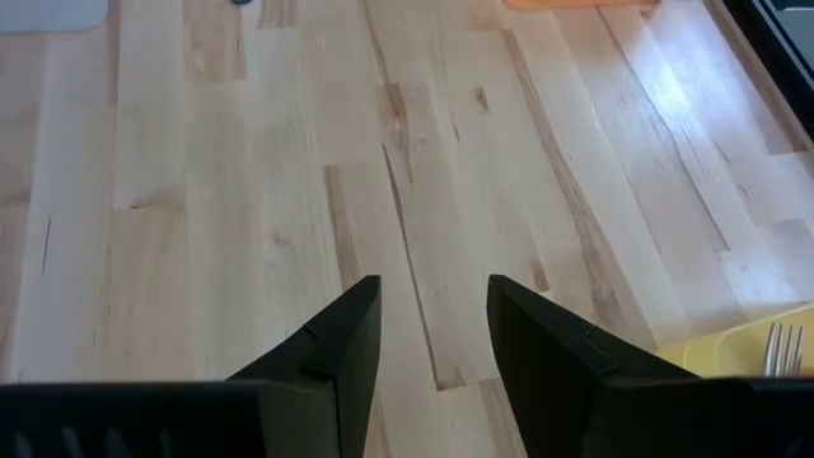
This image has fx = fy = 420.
how far should the hand go to the side and up or down to be in front of the fork
Give it in inches. A rough figure will do. 9 inches right / 5 inches down
